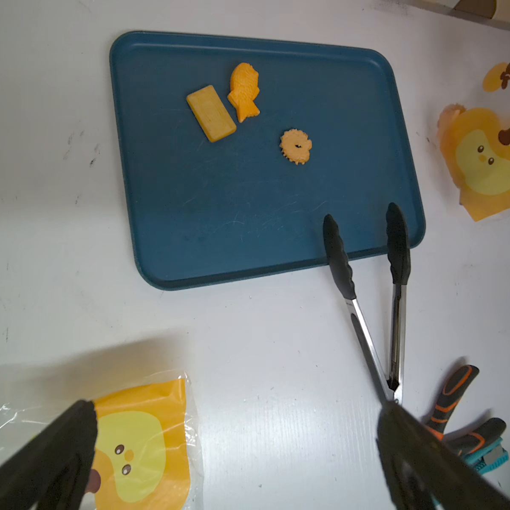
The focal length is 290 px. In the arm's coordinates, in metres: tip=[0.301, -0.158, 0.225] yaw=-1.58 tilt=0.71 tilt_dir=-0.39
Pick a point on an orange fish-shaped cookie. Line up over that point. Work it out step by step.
Orange fish-shaped cookie: pixel (242, 94)
Spot straight below the gripper: (174, 344)
Gap right in the image: about 0.066 m
Gap up in the image: about 0.264 m
Image right, in the arm's axes = (cos(yaw), sin(yaw)) = (cos(-1.58), sin(-1.58)) = (-0.009, -1.000)
Image up, in the arm's axes = (-sin(yaw), cos(yaw)) = (1.000, -0.009)
Move = gap right * image right + gap up * image up = 0.066 * (-0.009, -1.000) + 0.264 * (1.000, -0.009) = (0.263, -0.068) m
New position = tip + move = (0.301, -0.158) + (0.263, -0.068) = (0.564, -0.226) m
Length of the move = sqrt(0.263^2 + (-0.068)^2) = 0.272 m
Already lined up (within 0.02 m)? 0.272 >= 0.02, so no
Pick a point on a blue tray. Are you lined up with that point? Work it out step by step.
Blue tray: pixel (228, 209)
Spot straight below the gripper: (174, 344)
Gap right in the image: about 0.054 m
Gap up in the image: about 0.137 m
Image right, in the arm's axes = (cos(yaw), sin(yaw)) = (cos(-1.58), sin(-1.58)) = (-0.009, -1.000)
Image up, in the arm's axes = (-sin(yaw), cos(yaw)) = (1.000, -0.009)
Move = gap right * image right + gap up * image up = 0.054 * (-0.009, -1.000) + 0.137 * (1.000, -0.009) = (0.137, -0.055) m
New position = tip + move = (0.301, -0.158) + (0.137, -0.055) = (0.438, -0.213) m
Length of the move = sqrt(0.137^2 + (-0.055)^2) = 0.148 m
Lined up (within 0.02 m)? 0.148 >= 0.02, so no
